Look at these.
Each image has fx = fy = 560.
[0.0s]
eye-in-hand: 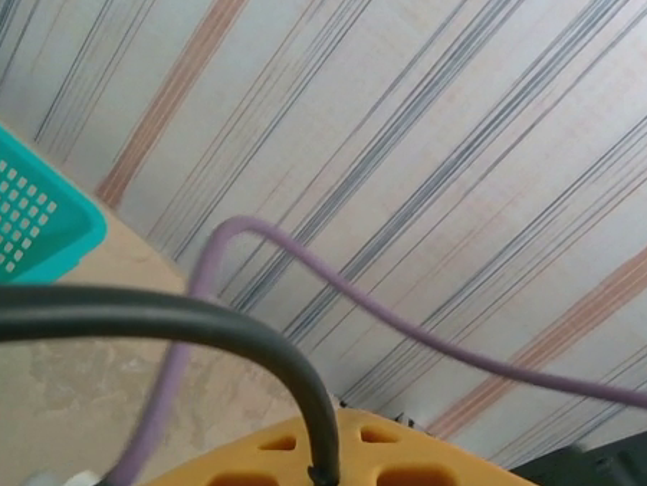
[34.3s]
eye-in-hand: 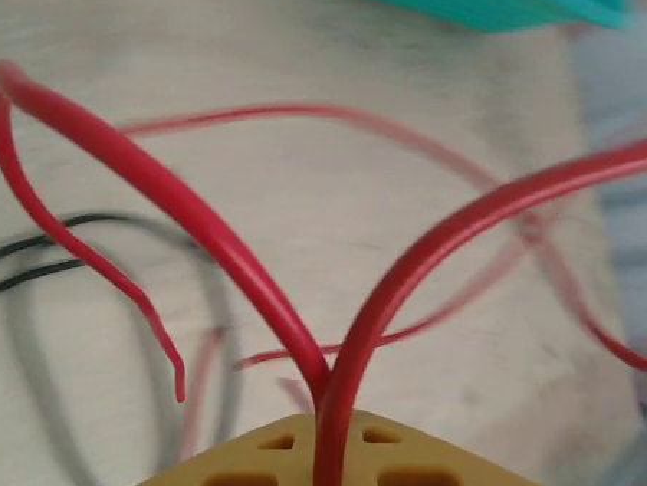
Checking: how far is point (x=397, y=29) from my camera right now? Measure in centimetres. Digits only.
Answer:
40.3
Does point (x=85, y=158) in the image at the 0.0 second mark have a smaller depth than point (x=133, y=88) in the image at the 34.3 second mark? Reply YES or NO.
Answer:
NO
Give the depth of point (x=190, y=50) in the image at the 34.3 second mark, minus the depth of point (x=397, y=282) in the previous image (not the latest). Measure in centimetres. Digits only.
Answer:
-39.6
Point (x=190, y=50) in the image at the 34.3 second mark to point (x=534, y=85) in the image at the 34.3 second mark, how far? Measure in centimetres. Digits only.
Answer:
40.0
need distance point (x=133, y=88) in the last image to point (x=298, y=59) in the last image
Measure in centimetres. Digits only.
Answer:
11.1
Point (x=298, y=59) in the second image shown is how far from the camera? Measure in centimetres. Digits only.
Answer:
32.7
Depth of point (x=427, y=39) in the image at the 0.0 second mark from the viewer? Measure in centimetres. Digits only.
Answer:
57.0
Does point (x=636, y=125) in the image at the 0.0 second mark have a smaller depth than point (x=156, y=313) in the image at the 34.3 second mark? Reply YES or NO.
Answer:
NO
